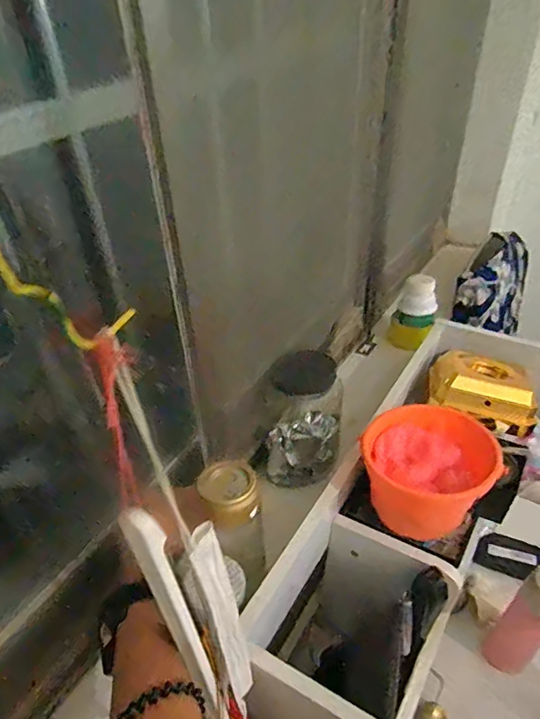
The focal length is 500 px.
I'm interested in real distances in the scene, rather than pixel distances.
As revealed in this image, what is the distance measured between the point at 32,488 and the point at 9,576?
0.091 m

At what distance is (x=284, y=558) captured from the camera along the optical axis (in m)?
0.516

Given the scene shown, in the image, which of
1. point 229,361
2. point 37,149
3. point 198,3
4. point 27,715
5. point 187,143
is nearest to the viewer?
point 27,715

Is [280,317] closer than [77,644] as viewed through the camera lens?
No

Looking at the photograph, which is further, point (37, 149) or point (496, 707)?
point (496, 707)

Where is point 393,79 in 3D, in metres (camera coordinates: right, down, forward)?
(0.179, -0.402, 0.845)

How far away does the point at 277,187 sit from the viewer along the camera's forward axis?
2.912ft

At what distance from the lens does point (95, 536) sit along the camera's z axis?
50.9 centimetres

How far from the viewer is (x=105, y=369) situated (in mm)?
248

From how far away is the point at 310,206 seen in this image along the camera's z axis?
0.900 metres

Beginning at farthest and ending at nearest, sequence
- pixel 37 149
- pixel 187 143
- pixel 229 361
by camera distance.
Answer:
pixel 229 361 → pixel 187 143 → pixel 37 149

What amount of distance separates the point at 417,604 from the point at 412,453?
0.580 feet

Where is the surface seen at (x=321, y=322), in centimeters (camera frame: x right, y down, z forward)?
(8.8, -5.6, 91.5)

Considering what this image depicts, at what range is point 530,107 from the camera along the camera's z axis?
1.410m

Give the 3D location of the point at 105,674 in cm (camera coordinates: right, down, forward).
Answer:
(-16.6, 32.0, 44.9)

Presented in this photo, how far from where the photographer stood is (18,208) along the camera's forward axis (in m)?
0.521

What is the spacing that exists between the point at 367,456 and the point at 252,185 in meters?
0.508

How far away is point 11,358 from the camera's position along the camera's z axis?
0.495 meters

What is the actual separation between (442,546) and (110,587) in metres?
0.407

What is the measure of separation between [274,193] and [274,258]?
101 mm

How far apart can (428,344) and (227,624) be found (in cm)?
60.0

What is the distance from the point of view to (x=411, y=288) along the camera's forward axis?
944 mm

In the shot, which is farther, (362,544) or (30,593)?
(362,544)
